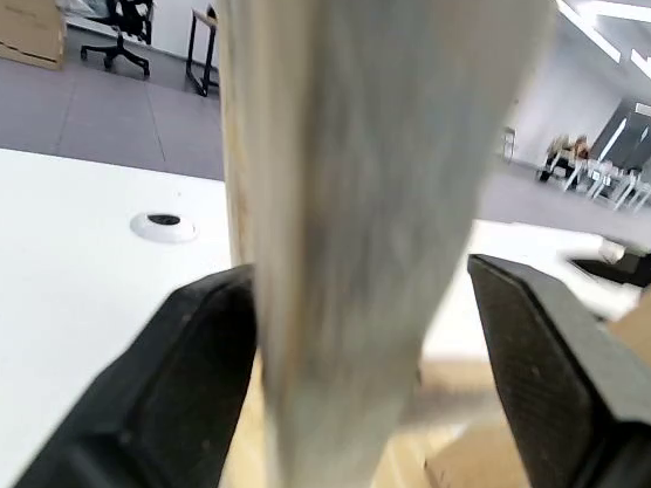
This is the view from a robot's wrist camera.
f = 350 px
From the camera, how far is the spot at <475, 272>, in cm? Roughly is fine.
8
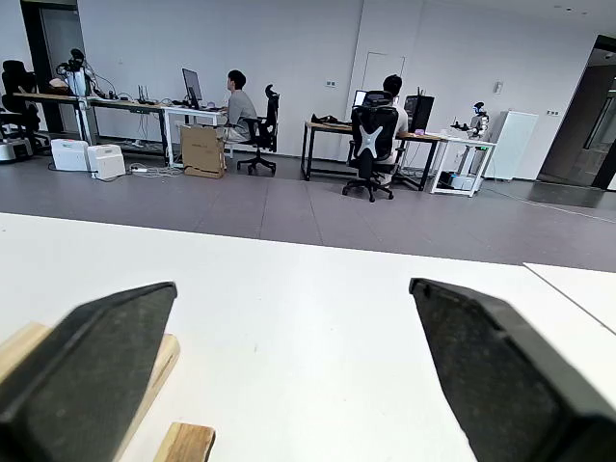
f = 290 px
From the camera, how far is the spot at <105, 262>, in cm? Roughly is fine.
31
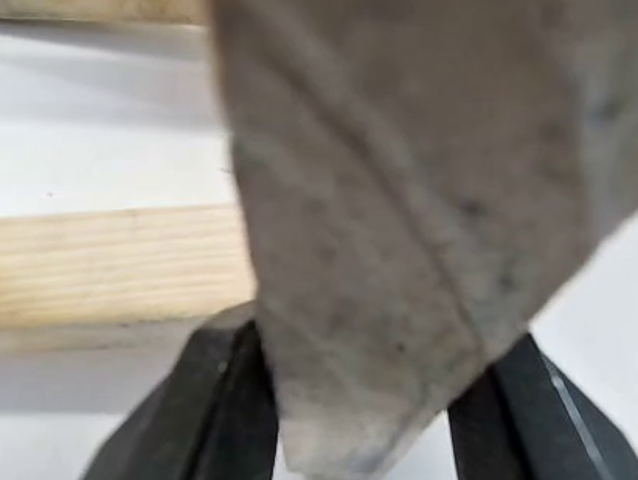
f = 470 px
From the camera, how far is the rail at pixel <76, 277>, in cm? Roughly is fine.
12
